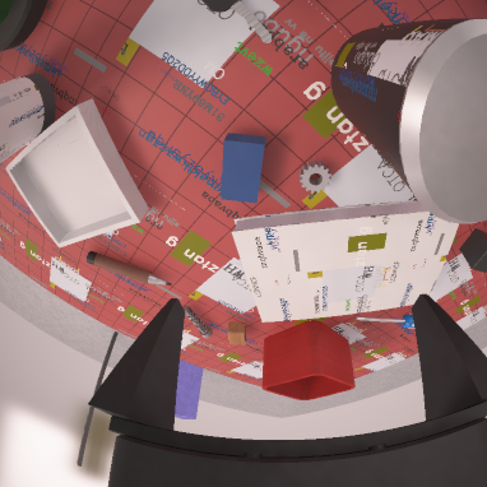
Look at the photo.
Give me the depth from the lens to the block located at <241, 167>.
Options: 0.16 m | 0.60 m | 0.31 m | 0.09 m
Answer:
0.16 m
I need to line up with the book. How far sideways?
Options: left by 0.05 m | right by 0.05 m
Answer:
right by 0.05 m
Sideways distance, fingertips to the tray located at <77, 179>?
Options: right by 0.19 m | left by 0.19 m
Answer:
left by 0.19 m
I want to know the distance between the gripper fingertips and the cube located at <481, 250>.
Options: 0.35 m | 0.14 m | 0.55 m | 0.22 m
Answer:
0.22 m
